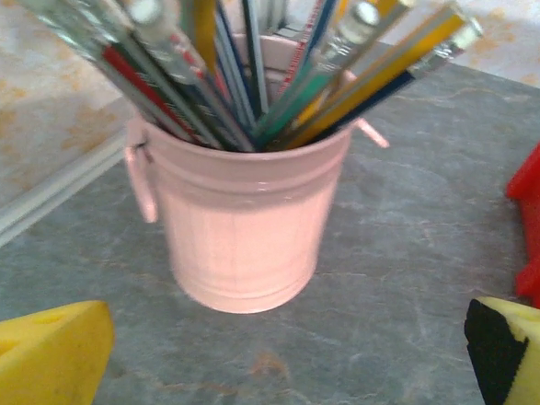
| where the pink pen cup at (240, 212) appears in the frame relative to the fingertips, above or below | above |
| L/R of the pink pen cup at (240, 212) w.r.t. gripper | left |
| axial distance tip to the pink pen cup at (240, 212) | 2 inches |
